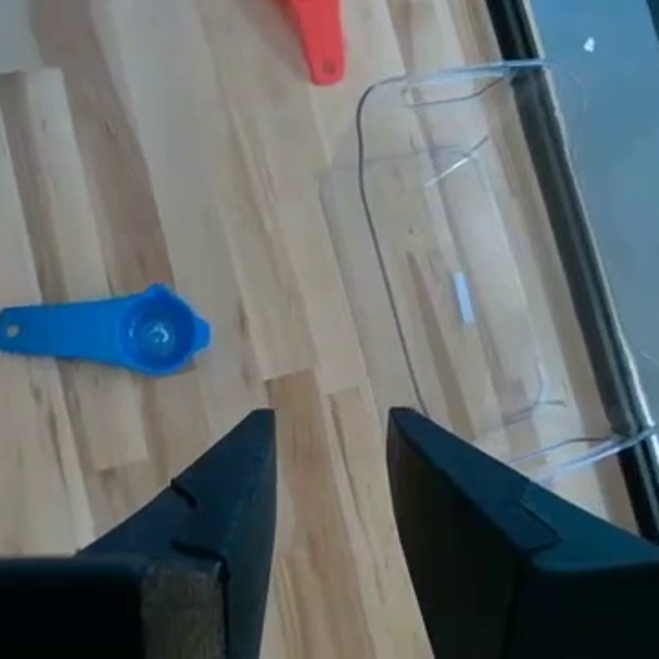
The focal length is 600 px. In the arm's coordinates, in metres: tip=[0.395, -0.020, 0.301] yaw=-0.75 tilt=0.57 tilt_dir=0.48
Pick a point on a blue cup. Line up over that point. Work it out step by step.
Blue cup: at (116, 337)
Going straight down, the gripper lands at: (203, 432)
Offset right in the picture ≈ -0.059 m
Offset up in the picture ≈ 0.059 m
Picture right, in the arm's axes = (cos(yaw), sin(yaw)) = (cos(-0.75), sin(-0.75)) = (0.732, -0.682)
Picture up, in the arm's axes = (-sin(yaw), cos(yaw)) = (0.682, 0.732)
Move = offset right × picture right + offset up × picture up = -0.059 × (0.732, -0.682) + 0.059 × (0.682, 0.732) = (-0.003, 0.083) m
New position = tip + move = (0.395, -0.020) + (-0.003, 0.083) = (0.392, 0.063) m
Length of the move = √((-0.003)² + 0.083²) = 0.083 m
Lined up already (within 0.02 m)? 0.083 ≥ 0.02, so no
